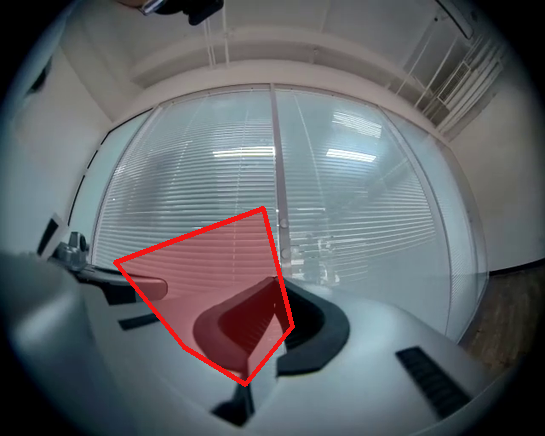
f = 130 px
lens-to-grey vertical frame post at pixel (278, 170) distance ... 52.1 centimeters.
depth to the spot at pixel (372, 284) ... 38.8 centimeters.
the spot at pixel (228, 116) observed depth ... 67.0 centimeters.
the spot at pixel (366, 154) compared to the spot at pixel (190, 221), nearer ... The spot at pixel (190, 221).
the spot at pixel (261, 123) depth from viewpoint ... 64.3 centimeters.
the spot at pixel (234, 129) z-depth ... 61.8 centimeters.
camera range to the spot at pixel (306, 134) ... 62.5 centimeters.
